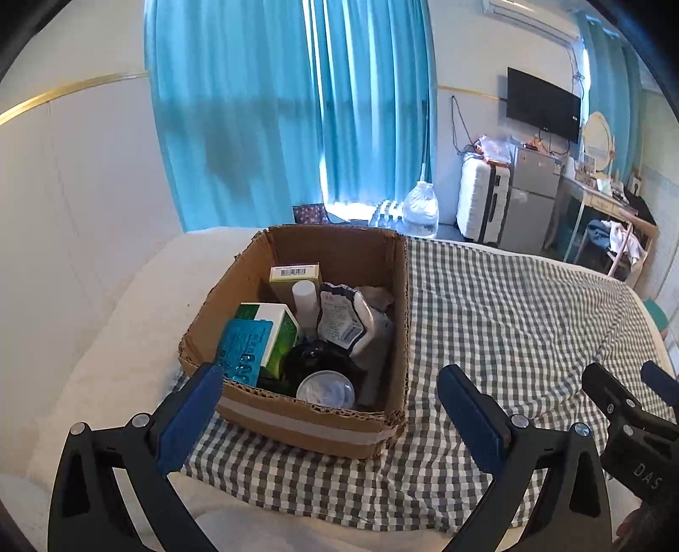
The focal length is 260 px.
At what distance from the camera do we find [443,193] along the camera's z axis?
1.855 metres

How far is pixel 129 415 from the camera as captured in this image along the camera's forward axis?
29.0 cm

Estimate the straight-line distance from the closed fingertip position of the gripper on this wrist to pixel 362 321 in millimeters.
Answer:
161

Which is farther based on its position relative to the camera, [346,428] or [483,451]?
[346,428]

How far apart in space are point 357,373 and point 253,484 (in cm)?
18.8

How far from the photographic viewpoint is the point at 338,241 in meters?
0.384

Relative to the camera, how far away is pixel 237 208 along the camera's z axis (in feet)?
3.351

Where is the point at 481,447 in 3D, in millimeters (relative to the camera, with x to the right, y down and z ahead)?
(50, 52, 64)

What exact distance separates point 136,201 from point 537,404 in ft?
3.017

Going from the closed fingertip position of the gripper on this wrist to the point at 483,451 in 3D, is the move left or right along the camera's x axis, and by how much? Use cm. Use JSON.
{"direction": "right", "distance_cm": 5.0}

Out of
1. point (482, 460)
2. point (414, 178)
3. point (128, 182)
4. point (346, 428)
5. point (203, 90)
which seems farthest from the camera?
point (414, 178)

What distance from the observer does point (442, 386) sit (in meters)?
0.098

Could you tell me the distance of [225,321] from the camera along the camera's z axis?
1.045ft

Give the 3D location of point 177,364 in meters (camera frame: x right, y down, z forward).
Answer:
(-0.249, 0.122, 0.365)

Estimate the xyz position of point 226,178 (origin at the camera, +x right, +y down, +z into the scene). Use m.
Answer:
(-0.410, -0.448, 0.914)

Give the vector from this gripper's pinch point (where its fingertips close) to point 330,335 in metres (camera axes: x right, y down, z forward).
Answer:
(0.002, 0.022, 0.202)

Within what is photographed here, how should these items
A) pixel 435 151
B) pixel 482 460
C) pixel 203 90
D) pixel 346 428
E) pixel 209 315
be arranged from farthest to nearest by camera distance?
1. pixel 435 151
2. pixel 203 90
3. pixel 209 315
4. pixel 346 428
5. pixel 482 460

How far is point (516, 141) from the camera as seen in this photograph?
1250 mm

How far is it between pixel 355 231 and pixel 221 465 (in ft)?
1.191

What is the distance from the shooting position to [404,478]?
229 mm

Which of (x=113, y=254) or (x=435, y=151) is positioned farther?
(x=435, y=151)

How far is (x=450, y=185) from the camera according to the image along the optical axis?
180.1cm

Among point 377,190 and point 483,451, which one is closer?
point 483,451

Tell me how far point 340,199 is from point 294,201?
0.563 metres

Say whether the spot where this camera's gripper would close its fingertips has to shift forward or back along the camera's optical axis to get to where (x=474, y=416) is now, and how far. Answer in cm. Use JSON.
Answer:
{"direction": "back", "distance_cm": 5.8}

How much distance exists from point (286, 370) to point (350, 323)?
0.325 ft

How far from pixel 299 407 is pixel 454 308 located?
0.342 meters
